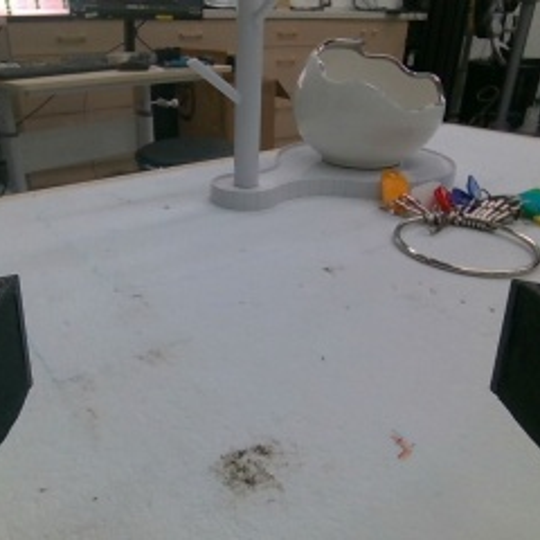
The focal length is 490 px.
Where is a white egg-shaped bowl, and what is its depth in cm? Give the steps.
Location: (367, 104)
Edge pixels: (300, 81), (426, 140)
Span in the image = sqrt((426 - 300)**2 + (140 - 81)**2) = 139 px
Physical span ~ 12.1 cm
Depth = focal length * physical span / span in the image = 490 * 12.1 / 139 = 42.7 cm
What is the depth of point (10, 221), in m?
0.362
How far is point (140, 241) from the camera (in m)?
0.326
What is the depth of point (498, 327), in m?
0.231
